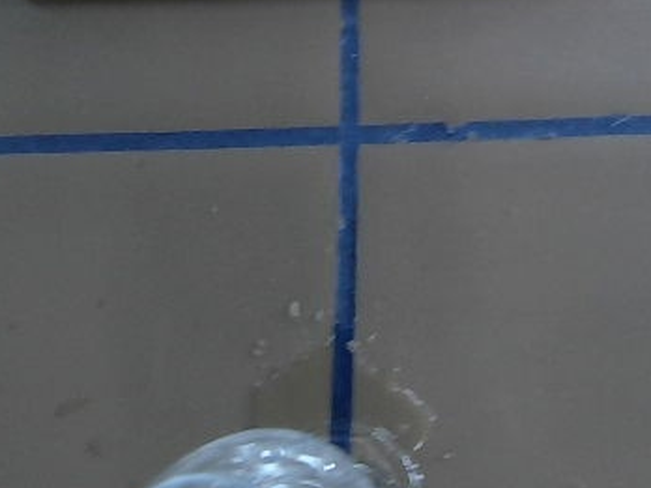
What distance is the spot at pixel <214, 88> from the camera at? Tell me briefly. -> Estimated at 17.7 inches.
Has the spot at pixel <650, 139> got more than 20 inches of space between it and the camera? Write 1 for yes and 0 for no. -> 0
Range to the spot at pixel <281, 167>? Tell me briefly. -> About 17.2 inches from the camera.
